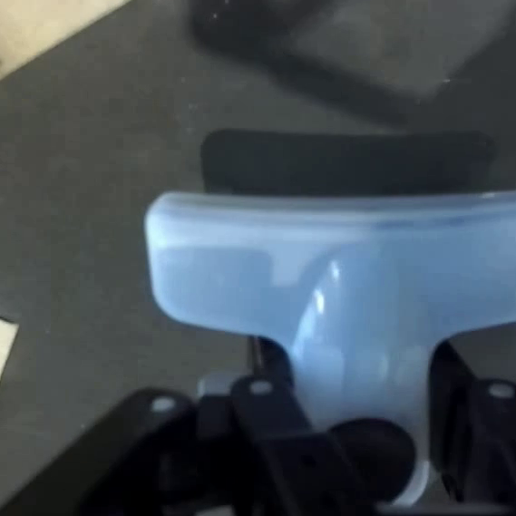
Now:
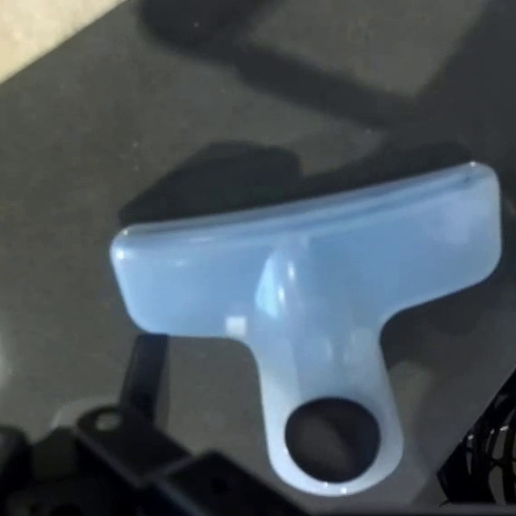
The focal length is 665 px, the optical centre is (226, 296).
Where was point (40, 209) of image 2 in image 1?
[91, 168]
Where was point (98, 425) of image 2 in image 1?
on the gripper
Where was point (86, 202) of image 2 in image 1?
[137, 163]
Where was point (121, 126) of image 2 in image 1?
[177, 88]
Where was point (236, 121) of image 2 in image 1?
[289, 88]
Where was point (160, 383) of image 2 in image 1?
moved
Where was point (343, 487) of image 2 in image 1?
hidden
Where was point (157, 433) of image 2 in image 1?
on the gripper
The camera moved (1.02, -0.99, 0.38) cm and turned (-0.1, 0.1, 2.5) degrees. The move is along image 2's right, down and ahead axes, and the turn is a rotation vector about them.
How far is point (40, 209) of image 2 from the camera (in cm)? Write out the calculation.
In image 1: (91, 168)
Lens distortion: small
With the camera's turn undone = (91, 168) rotated by (0.1, -0.1, -2.5) degrees = (84, 173)
Shift in x = 84 - 40 = 44 px
Pixels from centre = 84 - 226 = -142 px
Depth = (focal length × move right - pixels from centre × move ahead) / shift = (665 × 1.02 - (-142) × 0.38) / 44 = (678.3 - (-53.96)) / 44 = 732.26 / 44 = 16.6 cm
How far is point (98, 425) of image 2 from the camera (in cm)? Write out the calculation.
In image 1: it moves with the camera, so can't triangulate
Estimated depth ≈ 11.4 cm
